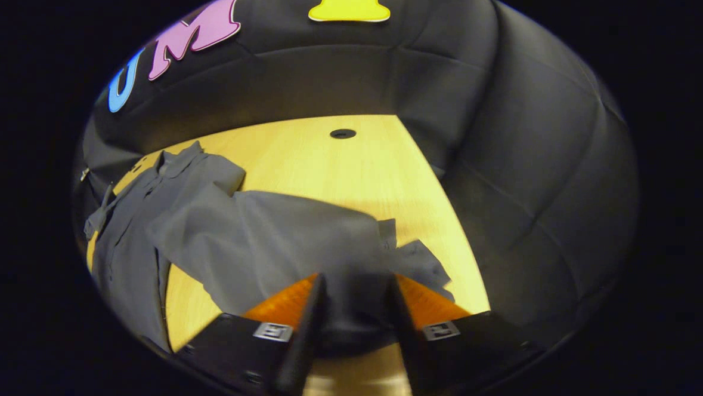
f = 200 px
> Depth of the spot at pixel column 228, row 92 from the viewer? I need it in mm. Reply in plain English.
From the lens, the spot at pixel column 228, row 92 is about 345 mm away.
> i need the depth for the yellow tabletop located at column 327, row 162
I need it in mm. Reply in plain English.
The yellow tabletop located at column 327, row 162 is at a depth of 281 mm.
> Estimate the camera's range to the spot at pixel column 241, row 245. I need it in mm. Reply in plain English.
The spot at pixel column 241, row 245 appears at a camera distance of 159 mm.
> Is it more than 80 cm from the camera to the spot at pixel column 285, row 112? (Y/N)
N
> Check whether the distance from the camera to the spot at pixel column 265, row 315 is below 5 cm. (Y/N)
N
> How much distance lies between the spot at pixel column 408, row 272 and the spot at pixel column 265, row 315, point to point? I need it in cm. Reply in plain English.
From the spot at pixel column 408, row 272 to the spot at pixel column 265, row 315 it is 10.8 cm.
